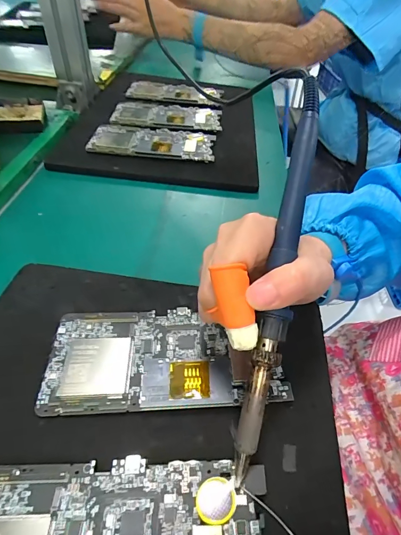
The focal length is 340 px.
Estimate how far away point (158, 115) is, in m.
0.50
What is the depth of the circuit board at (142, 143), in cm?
44.0
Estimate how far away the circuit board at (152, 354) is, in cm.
23.0
